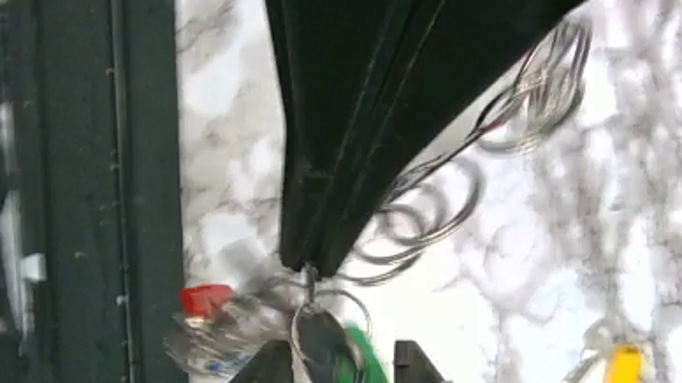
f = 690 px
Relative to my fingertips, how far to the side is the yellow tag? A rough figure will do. Right 17 centimeters.
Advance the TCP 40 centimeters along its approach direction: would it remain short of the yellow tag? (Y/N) N.
